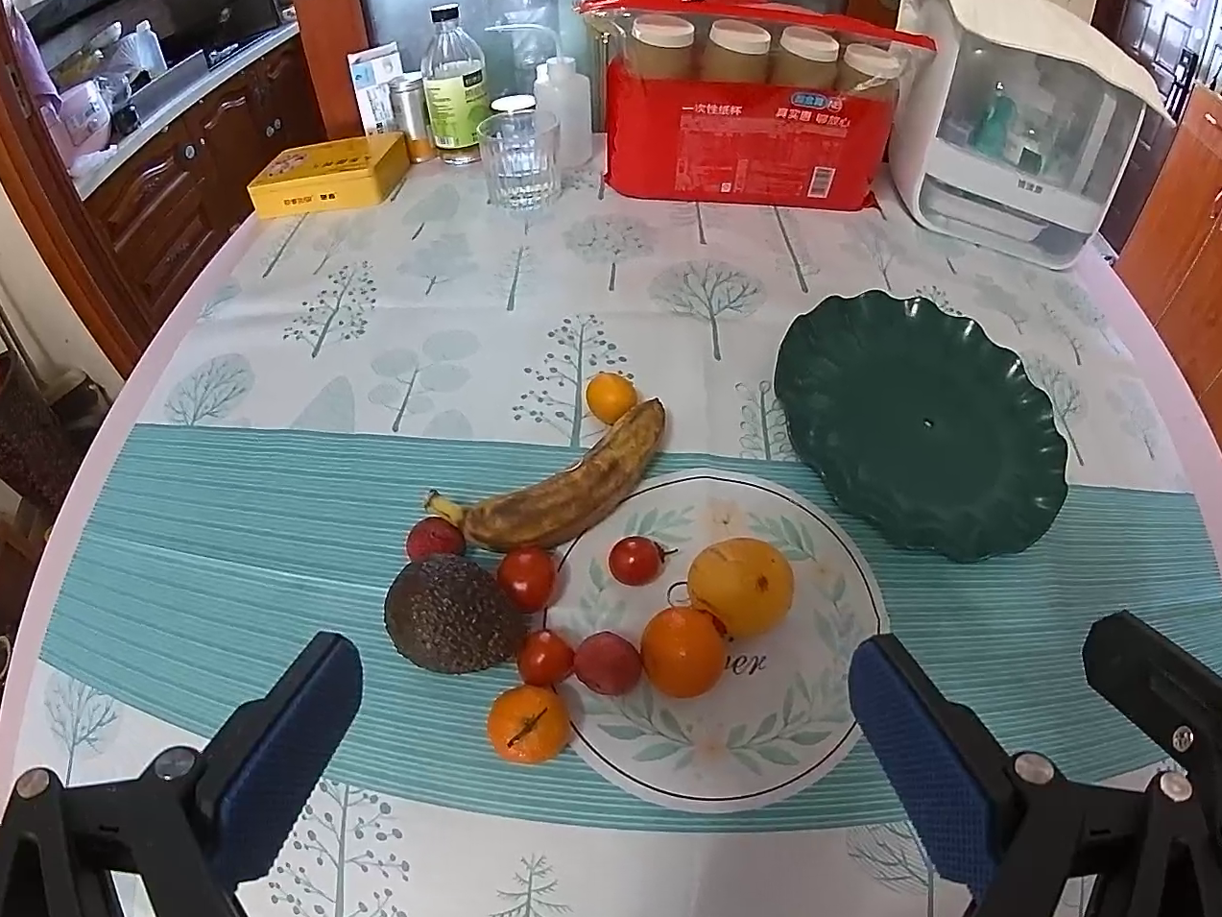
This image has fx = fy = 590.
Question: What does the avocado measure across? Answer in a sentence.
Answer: The true width of the avocado is 0.067 metres.

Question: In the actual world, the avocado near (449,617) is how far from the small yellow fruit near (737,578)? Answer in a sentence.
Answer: Going straight from the avocado near (449,617) to the small yellow fruit near (737,578) covers 0.139 metres.

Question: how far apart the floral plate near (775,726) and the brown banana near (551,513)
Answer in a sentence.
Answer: The real-world distance between the floral plate near (775,726) and the brown banana near (551,513) is approximately 0.168 metres.

